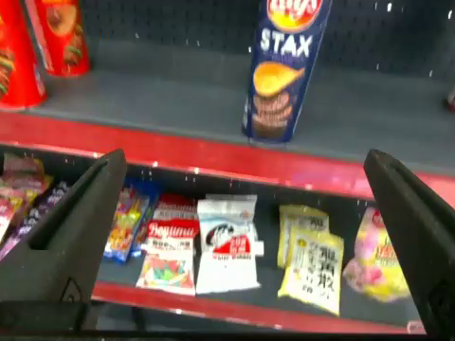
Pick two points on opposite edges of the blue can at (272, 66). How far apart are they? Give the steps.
True size: about 6.3 cm
Edge pixels: (251, 63), (311, 73)
Apparent size = sqrt((311 - 251)^2 + (73 - 63)^2) = 61 px
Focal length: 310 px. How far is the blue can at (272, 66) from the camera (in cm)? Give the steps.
Distance = focal length * true size / apparent size = 310 * 6.3 / 61 = 32.0 cm
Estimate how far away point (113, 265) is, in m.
0.691
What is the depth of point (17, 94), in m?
0.374
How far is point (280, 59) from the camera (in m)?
0.310
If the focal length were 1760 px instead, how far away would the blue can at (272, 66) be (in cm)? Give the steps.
Distance = focal length * true size / apparent size = 1760 * 6.3 / 61 = 181.8 cm
